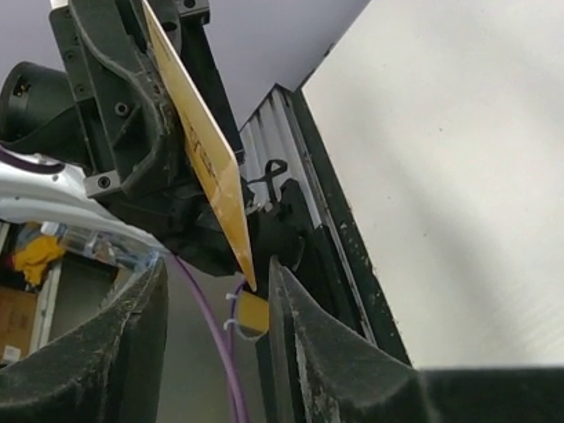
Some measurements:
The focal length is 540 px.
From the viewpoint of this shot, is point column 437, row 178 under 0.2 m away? no
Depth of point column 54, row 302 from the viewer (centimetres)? 242.8 cm
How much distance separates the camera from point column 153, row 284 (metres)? 0.126 m
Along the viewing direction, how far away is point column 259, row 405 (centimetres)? 50.3 cm
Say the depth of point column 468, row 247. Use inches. 15.1 in
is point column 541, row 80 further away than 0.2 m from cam yes
